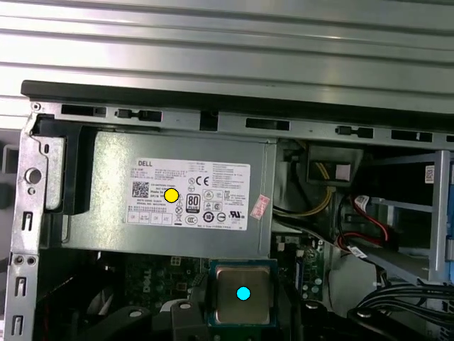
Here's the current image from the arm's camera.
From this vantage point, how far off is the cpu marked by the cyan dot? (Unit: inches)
5.9 in
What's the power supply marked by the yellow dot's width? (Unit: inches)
3.0 in
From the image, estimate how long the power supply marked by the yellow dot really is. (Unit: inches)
4.3 in
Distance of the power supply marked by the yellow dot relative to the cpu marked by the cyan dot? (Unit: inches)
2.9 in
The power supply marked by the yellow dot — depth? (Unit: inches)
7.1 in
